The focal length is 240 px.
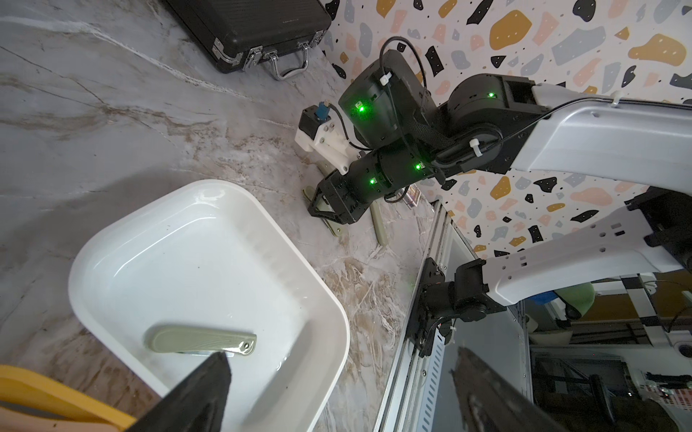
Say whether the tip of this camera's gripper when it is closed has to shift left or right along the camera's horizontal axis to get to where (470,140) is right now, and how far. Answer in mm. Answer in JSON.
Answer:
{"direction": "right", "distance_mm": 113}

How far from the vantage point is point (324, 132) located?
321 millimetres

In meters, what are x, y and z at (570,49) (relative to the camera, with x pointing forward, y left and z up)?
(0.444, -0.416, 0.302)

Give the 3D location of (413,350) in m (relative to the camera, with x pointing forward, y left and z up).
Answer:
(0.453, -0.133, -0.220)

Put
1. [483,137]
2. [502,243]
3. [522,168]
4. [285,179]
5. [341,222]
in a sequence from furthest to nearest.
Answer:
[502,243]
[285,179]
[341,222]
[522,168]
[483,137]

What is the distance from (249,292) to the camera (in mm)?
295

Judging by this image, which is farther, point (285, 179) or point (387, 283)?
point (387, 283)

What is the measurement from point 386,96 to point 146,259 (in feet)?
0.906

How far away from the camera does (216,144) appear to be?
0.330 m

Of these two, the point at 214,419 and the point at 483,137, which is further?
the point at 483,137

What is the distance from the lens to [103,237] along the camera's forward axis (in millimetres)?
181

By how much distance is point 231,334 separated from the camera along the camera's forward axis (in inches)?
10.30

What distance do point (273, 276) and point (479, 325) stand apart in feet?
1.948

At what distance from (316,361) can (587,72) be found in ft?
2.176

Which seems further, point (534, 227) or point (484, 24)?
point (534, 227)

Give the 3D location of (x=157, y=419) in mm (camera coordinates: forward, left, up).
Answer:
(63, 48, -48)

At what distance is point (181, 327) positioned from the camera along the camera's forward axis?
0.786ft

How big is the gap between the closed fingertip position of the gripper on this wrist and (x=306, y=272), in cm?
20.2

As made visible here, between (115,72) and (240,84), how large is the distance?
15.3cm

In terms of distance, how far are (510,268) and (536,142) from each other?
247 mm

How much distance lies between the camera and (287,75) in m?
0.448

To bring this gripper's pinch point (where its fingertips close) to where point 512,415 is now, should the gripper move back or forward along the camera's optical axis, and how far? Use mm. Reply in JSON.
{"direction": "back", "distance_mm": 33}

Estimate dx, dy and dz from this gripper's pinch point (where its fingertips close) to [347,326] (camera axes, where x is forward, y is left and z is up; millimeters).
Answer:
(202, -7, -66)

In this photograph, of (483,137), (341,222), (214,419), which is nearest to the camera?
(214,419)

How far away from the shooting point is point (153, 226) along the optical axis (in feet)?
0.774

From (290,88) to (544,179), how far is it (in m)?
0.600

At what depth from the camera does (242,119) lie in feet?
1.211
